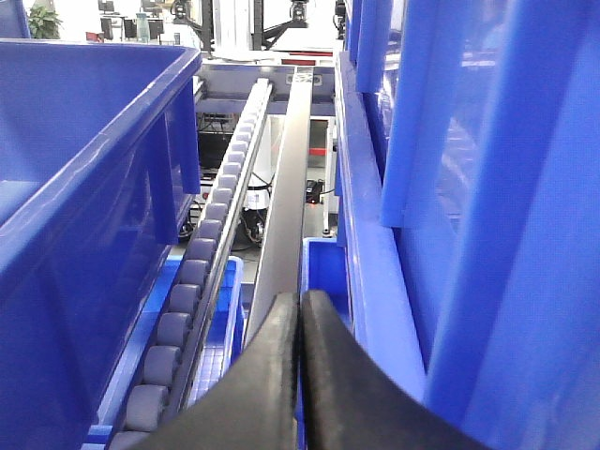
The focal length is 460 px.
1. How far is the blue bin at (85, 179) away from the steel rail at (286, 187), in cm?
36.7 centimeters.
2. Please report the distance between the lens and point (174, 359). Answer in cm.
32.8 centimeters.
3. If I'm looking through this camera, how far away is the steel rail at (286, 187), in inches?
23.6 inches.
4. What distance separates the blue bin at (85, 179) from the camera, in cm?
24.5 centimeters.
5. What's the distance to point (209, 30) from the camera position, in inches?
89.4 inches.
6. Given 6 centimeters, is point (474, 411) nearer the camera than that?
No.
